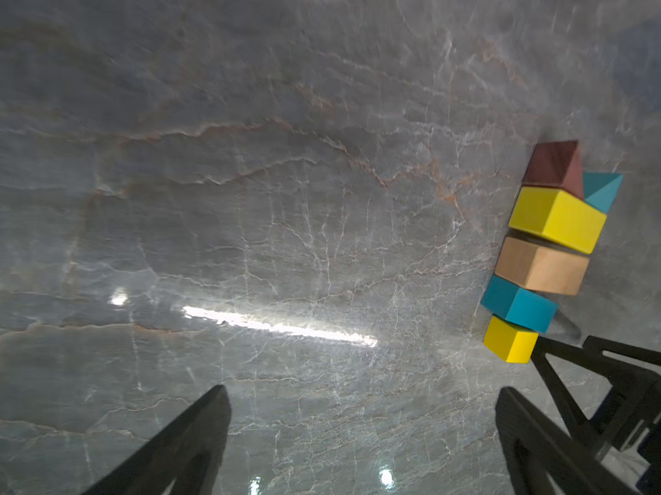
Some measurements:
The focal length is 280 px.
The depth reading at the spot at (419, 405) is 217 millimeters.
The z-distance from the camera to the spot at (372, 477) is 221 millimeters.
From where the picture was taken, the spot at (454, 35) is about 153 millimeters away.
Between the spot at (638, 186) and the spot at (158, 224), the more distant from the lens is the spot at (638, 186).
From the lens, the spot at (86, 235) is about 134 millimeters away.
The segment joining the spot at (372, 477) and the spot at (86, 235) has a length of 243 millimeters.
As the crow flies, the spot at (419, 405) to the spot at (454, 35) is 243 millimeters.
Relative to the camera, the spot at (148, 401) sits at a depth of 159 millimeters.
